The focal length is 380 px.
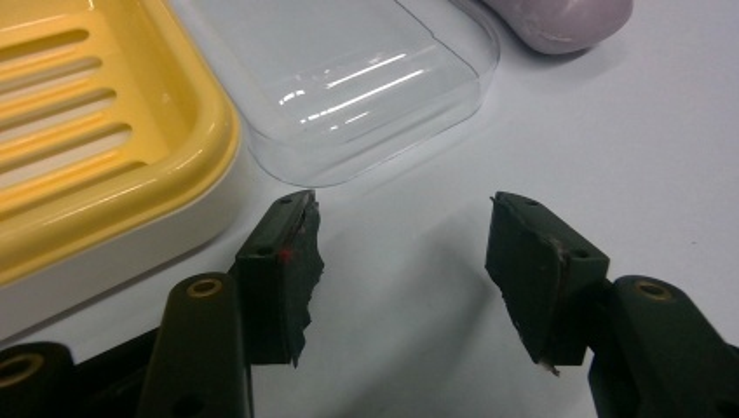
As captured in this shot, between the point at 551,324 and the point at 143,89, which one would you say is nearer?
the point at 551,324

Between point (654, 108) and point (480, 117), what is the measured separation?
0.075 metres

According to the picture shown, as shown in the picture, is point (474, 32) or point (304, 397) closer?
point (304, 397)

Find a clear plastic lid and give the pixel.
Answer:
[366,82]

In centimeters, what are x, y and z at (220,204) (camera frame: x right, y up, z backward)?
(-3.7, 0.1, -9.4)

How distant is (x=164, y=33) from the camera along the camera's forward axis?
9.9 centimetres

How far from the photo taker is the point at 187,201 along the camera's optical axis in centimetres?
8.2

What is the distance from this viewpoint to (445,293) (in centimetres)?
10.7

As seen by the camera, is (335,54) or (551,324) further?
(335,54)

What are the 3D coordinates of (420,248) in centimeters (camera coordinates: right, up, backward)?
(1.6, -1.2, -11.3)

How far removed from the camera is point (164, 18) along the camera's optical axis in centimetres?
10.2

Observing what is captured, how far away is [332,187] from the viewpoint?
12.2cm

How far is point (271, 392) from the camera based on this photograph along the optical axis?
91 mm

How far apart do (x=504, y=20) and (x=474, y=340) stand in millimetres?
144

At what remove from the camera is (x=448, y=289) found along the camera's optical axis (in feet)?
0.352

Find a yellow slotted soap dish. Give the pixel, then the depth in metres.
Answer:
(96, 131), 0.114 metres

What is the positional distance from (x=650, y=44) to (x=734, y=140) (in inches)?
2.28

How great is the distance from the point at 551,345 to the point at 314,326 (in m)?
0.057

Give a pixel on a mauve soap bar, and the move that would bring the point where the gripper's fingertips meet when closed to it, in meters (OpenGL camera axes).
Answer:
(567, 18), offset (0.064, 0.078, -0.028)

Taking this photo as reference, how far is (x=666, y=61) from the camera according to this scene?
0.553 ft
